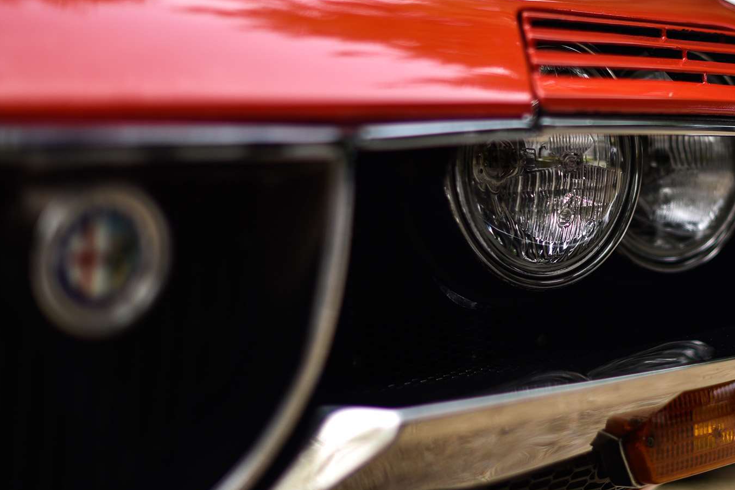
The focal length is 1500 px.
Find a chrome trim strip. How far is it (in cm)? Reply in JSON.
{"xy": [494, 430], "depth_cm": 96.8}
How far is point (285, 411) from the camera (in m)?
0.887
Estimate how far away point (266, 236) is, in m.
0.898
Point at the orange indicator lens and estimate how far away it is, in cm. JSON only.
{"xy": [697, 432], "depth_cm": 112.4}
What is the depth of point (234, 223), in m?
0.904
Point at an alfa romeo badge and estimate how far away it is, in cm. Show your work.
Pixel: (100, 259)
Opposite edges: (67, 331), (131, 186)
Size in pixels = √((131 - 67)² + (331 - 186)²) = 158 px
Real size ≈ 8.9 cm
Depth = focal length · real size / size in pixels = 1500 · 8.9 / 158 = 84.5 cm
